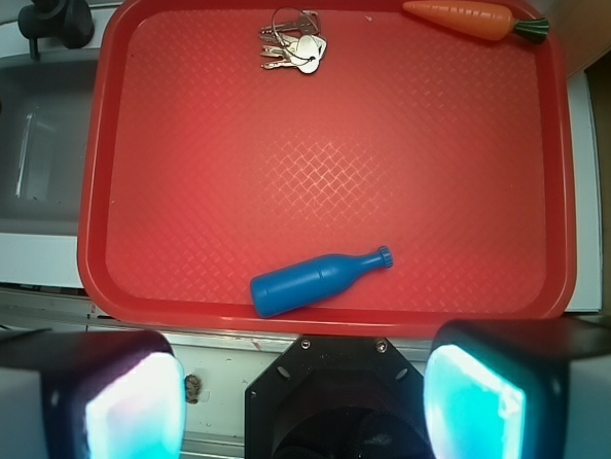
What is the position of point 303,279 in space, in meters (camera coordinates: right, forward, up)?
(-0.001, 0.266, -0.039)

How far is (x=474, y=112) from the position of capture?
308 mm

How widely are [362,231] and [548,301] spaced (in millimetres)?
170

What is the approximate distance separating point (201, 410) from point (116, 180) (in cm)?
21.9

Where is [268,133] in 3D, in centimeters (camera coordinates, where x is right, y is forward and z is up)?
(-3.3, 30.4, 8.6)

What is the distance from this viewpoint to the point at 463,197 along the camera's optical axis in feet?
0.985

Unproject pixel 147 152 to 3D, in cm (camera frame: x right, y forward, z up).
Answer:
(-14.3, 30.0, 7.0)

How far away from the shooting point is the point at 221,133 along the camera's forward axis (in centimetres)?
30.3

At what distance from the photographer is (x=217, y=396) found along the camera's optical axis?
28.8 cm

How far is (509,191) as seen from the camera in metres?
0.302

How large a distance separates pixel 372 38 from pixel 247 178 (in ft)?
0.579

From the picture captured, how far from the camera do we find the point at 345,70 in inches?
12.20

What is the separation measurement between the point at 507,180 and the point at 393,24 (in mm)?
180

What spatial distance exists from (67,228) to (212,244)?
150 millimetres

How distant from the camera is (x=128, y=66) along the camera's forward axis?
30.8cm

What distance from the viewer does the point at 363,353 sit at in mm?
273

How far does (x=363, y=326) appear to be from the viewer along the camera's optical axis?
10.69 inches
